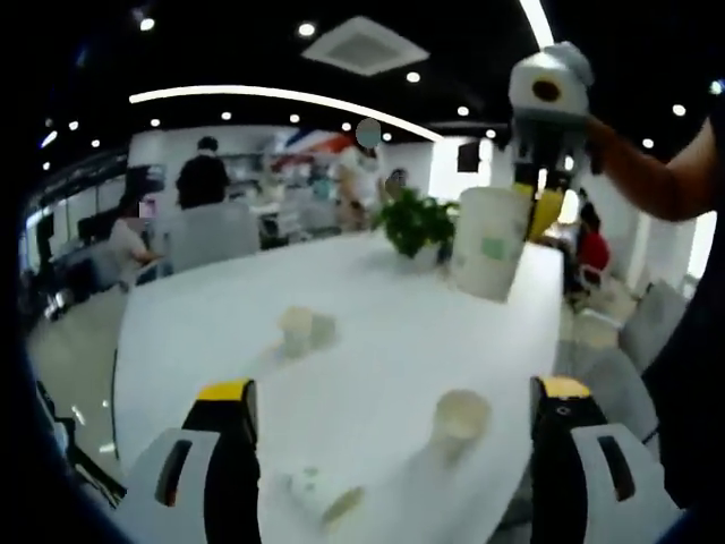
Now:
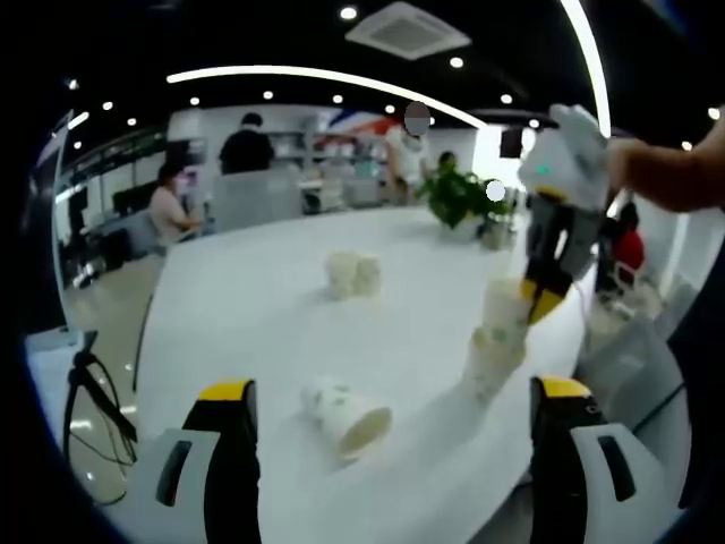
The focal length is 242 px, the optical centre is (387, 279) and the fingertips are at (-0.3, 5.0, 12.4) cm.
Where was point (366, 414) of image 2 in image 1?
[338, 498]
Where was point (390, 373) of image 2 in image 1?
[357, 439]
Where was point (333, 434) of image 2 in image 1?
[310, 516]
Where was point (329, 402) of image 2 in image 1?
[301, 487]
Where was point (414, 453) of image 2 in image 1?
[390, 518]
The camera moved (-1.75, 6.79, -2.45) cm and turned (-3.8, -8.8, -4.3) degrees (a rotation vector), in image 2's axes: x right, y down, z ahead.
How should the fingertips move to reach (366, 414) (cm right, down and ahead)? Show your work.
Match in image 1: (338, 498)
Lens distortion: too large to triangulate
Depth by eye ~ 19.8 cm
Right of the camera ~ -1.9 cm
Down from the camera ~ 12.4 cm
From the fingertips = (right, down, depth) - fingertips = (-1.9, 12.4, 19.8) - (-0.3, 5.0, 12.4) = (-1.6, 7.4, 7.4) cm
If I closed now, would that point be between the fingertips? no
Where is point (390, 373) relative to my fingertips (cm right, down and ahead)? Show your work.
Match in image 1: (357, 439)
Lens distortion: too large to triangulate
Depth by eye ~ 32.7 cm
Right of the camera ~ 0.4 cm
Down from the camera ~ 13.4 cm
From the fingertips = (right, down, depth) - fingertips = (0.4, 13.4, 32.7) - (-0.3, 5.0, 12.4) = (0.7, 8.4, 20.3) cm
If I closed now, would that point be between the fingertips? no
